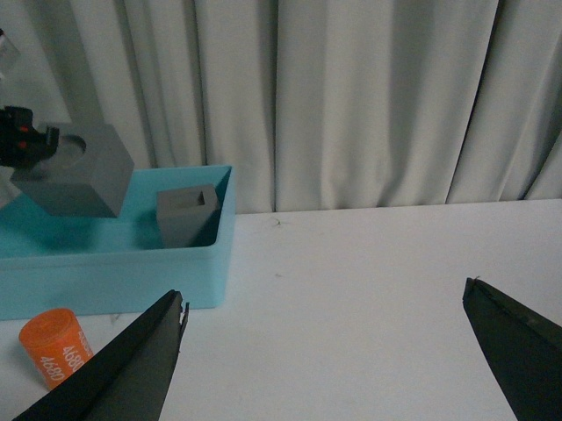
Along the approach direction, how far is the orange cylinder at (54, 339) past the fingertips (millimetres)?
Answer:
Something like 140 millimetres.
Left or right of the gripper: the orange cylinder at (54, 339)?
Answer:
left
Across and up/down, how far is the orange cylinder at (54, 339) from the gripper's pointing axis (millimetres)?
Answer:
Go 216 millimetres to the left and 188 millimetres down.
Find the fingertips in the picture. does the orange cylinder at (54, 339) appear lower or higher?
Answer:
In the picture, the orange cylinder at (54, 339) appears lower than the fingertips.
